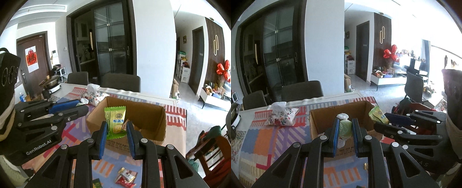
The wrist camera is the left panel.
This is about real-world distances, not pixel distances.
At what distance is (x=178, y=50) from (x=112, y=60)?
4048 millimetres

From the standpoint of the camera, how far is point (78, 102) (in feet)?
0.467

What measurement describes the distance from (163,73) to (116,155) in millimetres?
1283

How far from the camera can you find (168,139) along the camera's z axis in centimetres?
31.5

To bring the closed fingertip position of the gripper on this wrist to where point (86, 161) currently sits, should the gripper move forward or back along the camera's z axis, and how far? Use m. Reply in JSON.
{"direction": "back", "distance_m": 0.079}

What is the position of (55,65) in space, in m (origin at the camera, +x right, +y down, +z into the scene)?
(-1.661, -0.910, 1.834)

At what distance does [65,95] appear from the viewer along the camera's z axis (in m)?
0.739

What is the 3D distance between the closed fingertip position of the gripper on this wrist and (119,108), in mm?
24

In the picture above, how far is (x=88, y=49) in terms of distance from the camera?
280.2 centimetres

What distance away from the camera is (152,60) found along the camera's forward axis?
1.148 meters

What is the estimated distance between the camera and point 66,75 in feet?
6.401

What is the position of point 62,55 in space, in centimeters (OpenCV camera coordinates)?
(-141.5, -113.7, 178.2)

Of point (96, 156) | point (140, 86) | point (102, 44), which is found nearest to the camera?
point (96, 156)

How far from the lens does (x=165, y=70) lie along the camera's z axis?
113.5 centimetres

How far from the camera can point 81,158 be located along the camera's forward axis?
0.169 feet

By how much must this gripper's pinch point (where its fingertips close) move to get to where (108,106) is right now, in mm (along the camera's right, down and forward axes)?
(-36, -7, 247)

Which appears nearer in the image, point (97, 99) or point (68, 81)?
point (97, 99)

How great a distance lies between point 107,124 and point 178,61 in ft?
14.073

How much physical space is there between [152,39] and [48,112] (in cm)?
136.5

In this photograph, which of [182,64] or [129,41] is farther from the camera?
[182,64]

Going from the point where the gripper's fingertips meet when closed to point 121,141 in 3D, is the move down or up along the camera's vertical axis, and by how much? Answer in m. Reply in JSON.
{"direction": "down", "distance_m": 0.077}

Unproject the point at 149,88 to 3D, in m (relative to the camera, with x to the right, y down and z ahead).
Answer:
(0.543, -0.182, 1.398)

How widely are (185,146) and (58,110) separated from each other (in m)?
0.454

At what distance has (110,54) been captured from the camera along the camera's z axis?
147.4cm

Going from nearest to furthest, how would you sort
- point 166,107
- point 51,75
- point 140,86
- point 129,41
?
point 166,107
point 140,86
point 129,41
point 51,75

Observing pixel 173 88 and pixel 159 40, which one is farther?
pixel 173 88

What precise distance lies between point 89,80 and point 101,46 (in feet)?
4.183
